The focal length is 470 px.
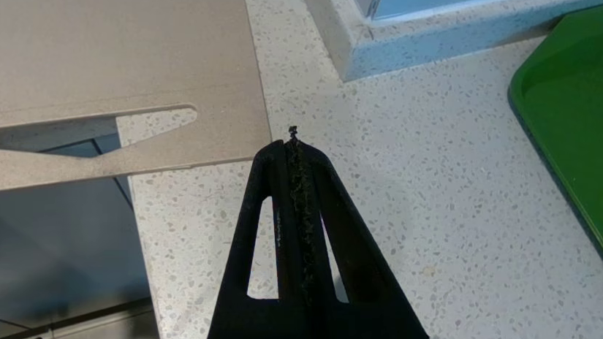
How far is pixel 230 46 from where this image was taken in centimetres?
36.3

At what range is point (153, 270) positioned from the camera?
0.287 meters

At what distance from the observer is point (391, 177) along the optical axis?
13.21 inches

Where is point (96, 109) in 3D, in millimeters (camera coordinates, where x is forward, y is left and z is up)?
(328, 148, 43)

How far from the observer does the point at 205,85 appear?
0.346 meters

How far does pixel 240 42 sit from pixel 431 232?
19.8 centimetres

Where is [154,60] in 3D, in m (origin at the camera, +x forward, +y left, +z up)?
(0.350, 0.112, 0.083)

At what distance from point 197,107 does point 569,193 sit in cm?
26.1

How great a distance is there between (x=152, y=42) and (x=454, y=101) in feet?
0.764

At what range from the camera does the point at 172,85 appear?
34.3 centimetres

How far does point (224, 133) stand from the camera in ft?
1.089

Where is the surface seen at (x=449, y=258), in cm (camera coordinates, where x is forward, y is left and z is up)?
(31.5, -9.3, -5.7)

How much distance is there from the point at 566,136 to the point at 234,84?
24.4cm

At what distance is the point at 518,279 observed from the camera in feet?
1.030

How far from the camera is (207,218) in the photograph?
306 mm

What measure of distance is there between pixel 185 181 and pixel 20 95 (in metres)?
0.142

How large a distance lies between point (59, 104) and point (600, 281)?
38.2cm

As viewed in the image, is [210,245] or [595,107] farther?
[595,107]

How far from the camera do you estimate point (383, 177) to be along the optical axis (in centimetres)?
33.5
